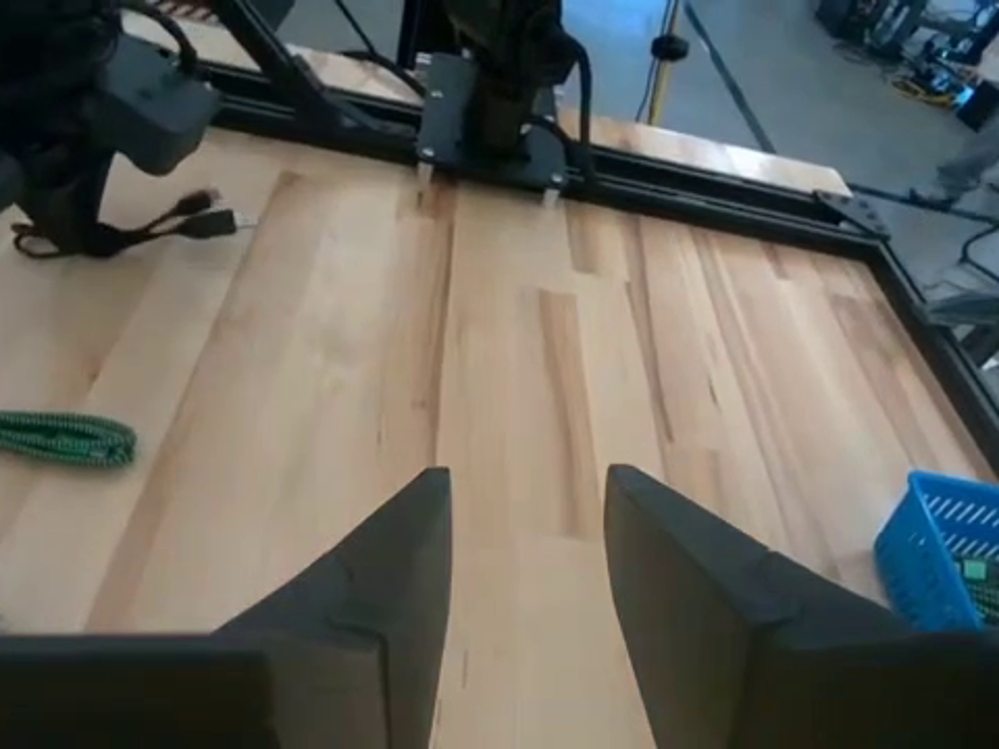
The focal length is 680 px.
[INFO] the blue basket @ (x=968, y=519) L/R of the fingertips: right
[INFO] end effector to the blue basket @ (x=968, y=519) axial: 0.224 m
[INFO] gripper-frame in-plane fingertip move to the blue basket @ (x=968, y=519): right 0.264 m, down 0.146 m
